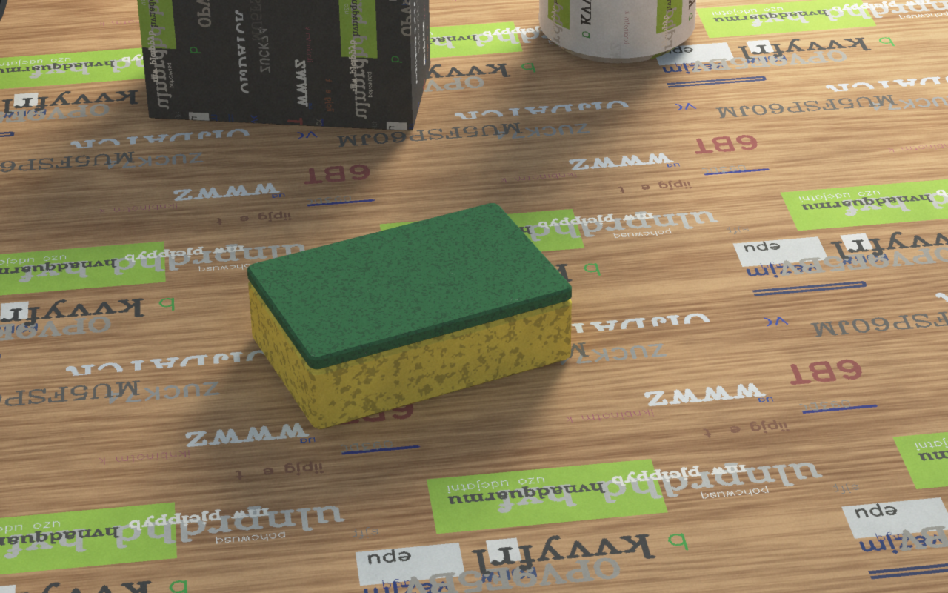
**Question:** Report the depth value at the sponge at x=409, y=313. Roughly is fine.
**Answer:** The image puts the sponge at x=409, y=313 at a depth of 91 centimetres.

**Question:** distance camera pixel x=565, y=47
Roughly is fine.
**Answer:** The estimated depth of pixel x=565, y=47 from the camera is 115 centimetres.

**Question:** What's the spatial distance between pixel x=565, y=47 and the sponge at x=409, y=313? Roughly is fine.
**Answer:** The straight-line distance between pixel x=565, y=47 and the sponge at x=409, y=313 is 28 centimetres.

